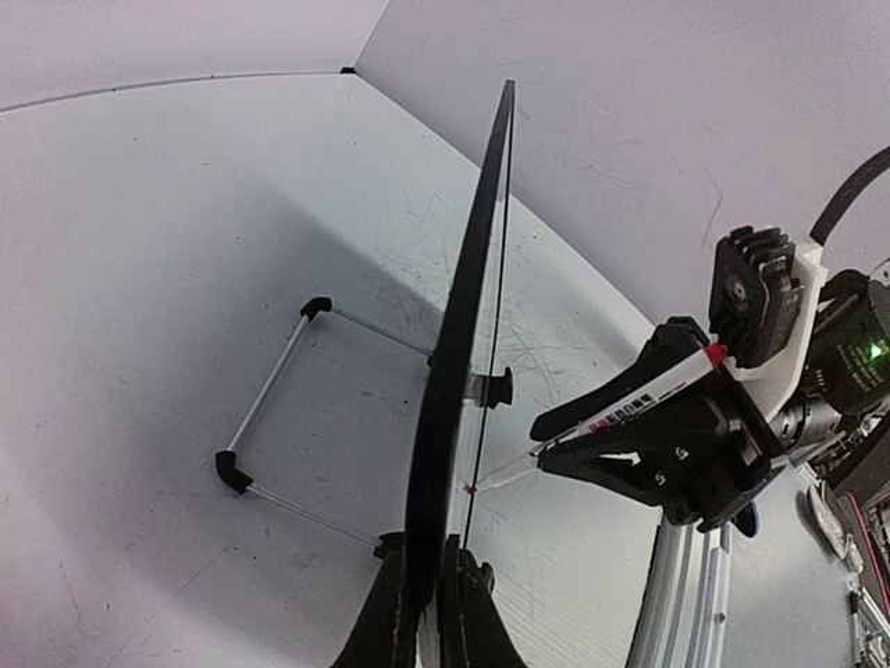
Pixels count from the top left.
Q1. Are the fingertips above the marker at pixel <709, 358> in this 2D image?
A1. no

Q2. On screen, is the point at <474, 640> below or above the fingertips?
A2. below

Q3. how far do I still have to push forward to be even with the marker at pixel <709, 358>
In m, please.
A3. 0.088 m

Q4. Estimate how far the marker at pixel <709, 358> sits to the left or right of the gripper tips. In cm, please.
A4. right 11.3 cm

